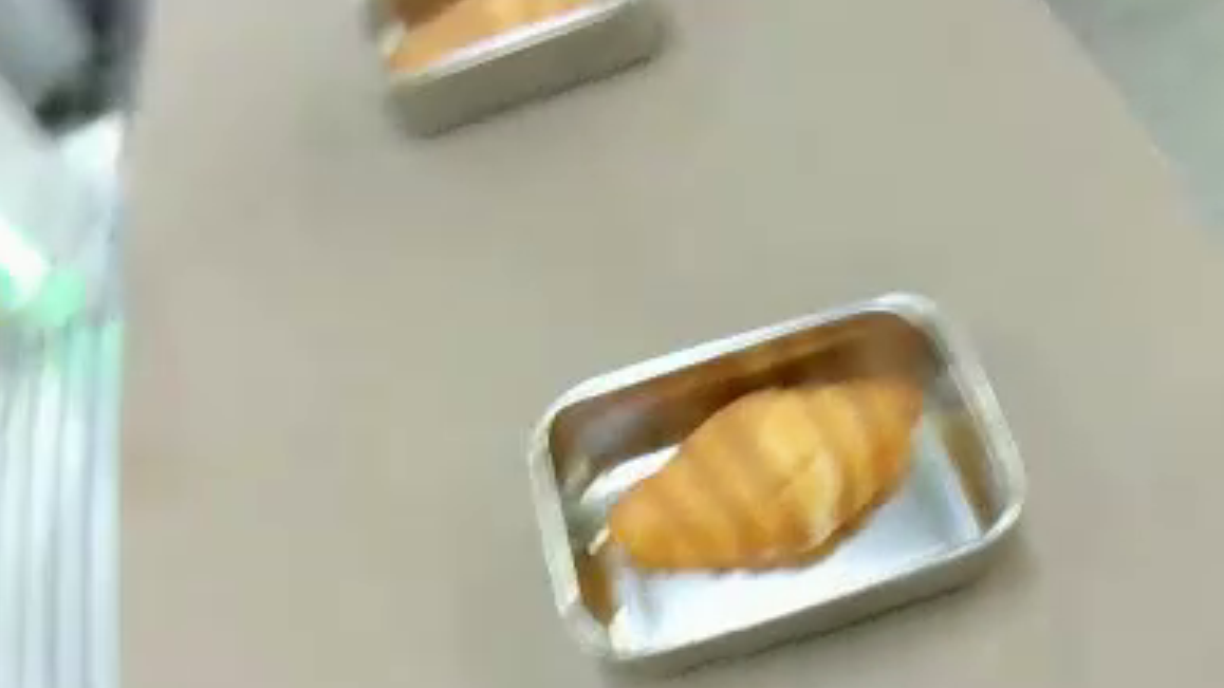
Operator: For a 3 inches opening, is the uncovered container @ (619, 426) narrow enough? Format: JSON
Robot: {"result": false}
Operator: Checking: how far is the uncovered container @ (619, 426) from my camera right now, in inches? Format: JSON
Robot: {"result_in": 19.9}
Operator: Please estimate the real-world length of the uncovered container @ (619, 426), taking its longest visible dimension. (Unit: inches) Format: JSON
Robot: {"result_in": 7.6}
